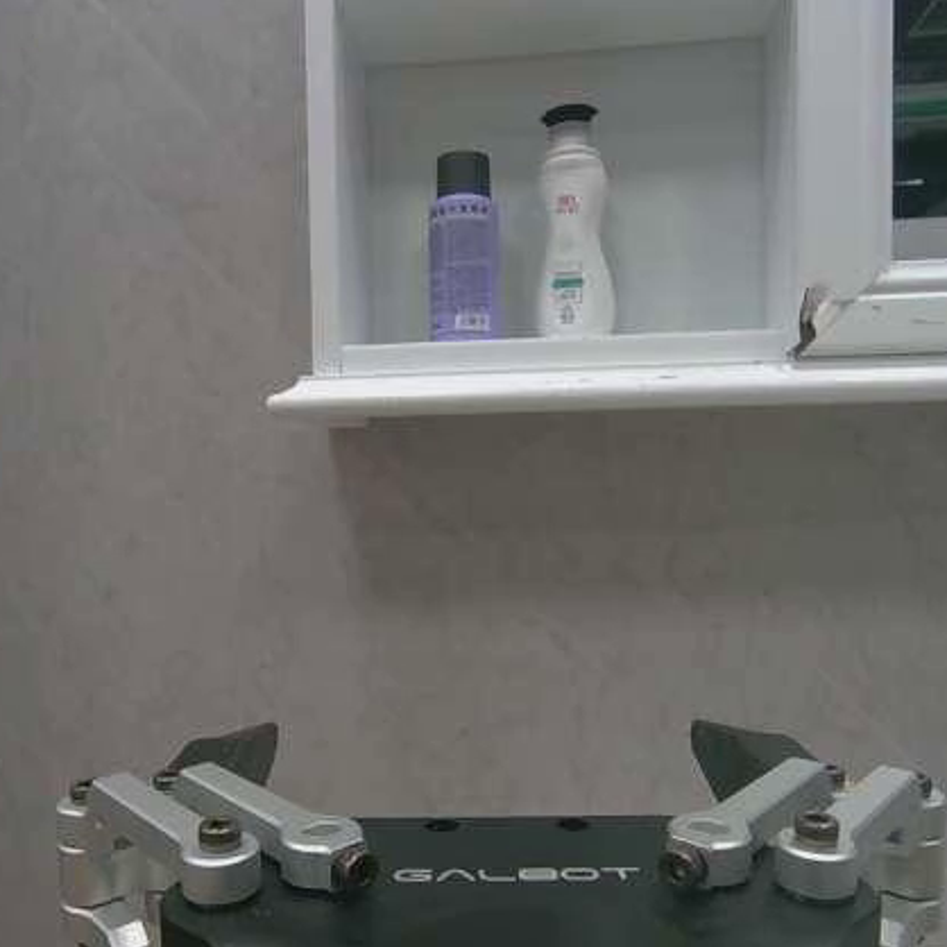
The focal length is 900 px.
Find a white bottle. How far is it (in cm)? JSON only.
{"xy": [576, 291], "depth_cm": 54.3}
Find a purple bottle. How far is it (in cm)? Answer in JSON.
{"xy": [465, 216], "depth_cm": 55.4}
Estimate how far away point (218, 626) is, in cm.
64.7
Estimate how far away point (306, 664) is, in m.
0.639
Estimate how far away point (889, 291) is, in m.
0.497
